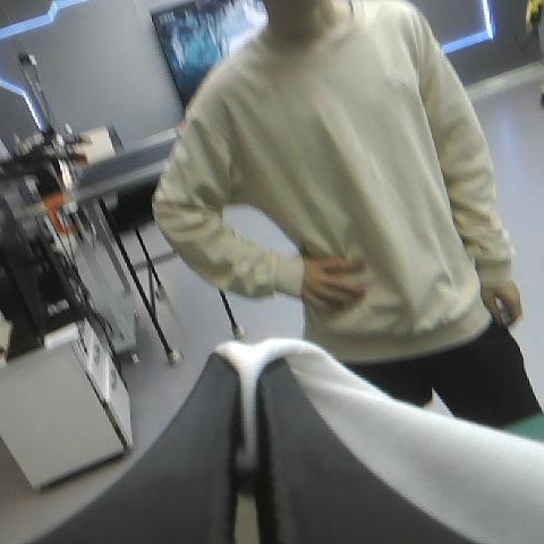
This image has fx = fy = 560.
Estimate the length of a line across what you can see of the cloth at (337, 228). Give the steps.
Actual size: about 57.2 cm
Opposite edges: (274, 44), (382, 359)
Size in pixels = sqrt((382 - 274)^2 + (359 - 44)^2) = 333 px
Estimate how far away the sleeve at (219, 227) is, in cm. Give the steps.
Actual size: about 28.5 cm
Opposite edges: (173, 152), (263, 296)
Size in pixels = sqrt((263 - 173)^2 + (296 - 152)^2) = 170 px
Depth = focal length * actual size / size in pixels = 560 * 28.5 / 170 = 93.9 cm
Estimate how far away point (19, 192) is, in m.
2.624
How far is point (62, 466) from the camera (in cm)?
224.8
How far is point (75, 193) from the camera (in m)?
2.327
